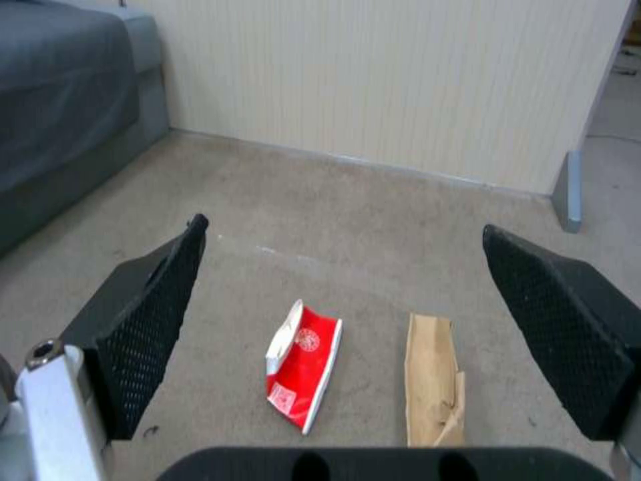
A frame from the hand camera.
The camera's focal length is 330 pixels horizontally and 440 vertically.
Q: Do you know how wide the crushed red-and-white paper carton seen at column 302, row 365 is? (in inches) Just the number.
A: 4.1
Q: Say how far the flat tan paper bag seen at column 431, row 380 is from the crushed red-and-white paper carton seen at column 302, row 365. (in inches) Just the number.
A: 7.5
